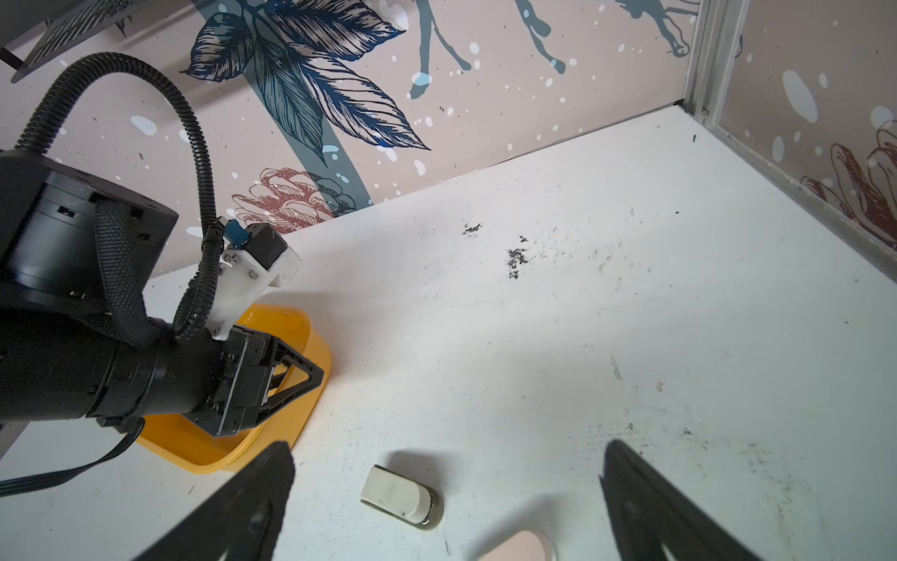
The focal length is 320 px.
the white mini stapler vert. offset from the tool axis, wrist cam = 0.16 metres down
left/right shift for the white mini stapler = 0.03 metres left
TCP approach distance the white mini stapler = 0.08 metres
